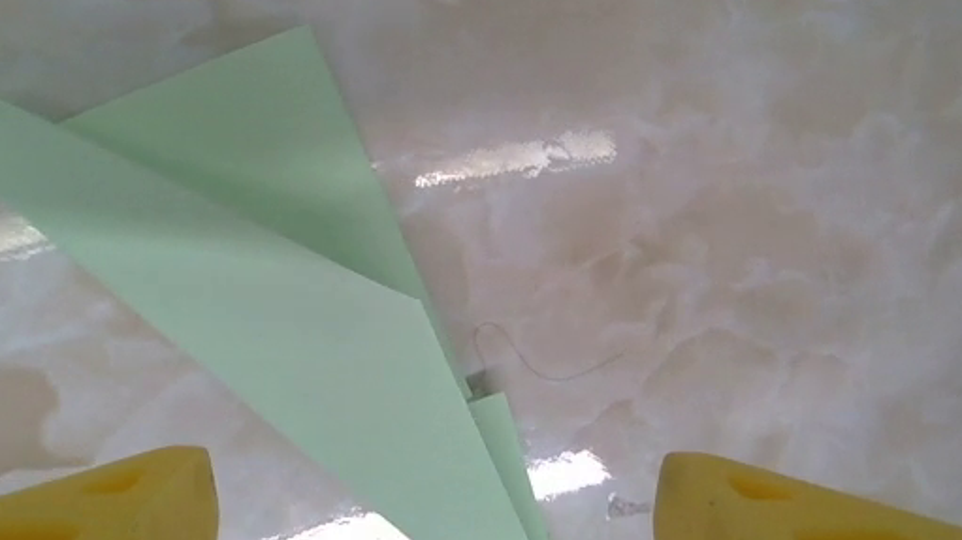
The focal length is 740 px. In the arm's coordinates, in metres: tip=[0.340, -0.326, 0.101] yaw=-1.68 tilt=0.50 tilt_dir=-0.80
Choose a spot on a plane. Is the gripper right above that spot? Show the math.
Plane: pixel (294, 285)
Spot straight below the gripper: (319, 332)
Error right in the picture ≈ -0.006 m
Error up in the picture ≈ 0.011 m
Picture right, in the arm's axes = (cos(yaw), sin(yaw)) = (cos(-1.68), sin(-1.68)) = (-0.109, -0.994)
Picture up, in the arm's axes = (-sin(yaw), cos(yaw)) = (0.994, -0.109)
Move = error right * picture right + error up * picture up = -0.006 * (-0.109, -0.994) + 0.011 * (0.994, -0.109) = (0.012, 0.005) m
Goal = tip + move = (0.340, -0.326) + (0.012, 0.005) = (0.352, -0.321) m
Length of the move = sqrt(0.012^2 + 0.005^2) = 0.013 m
Lined up (within 0.02 m)? 0.013 < 0.02, so yes
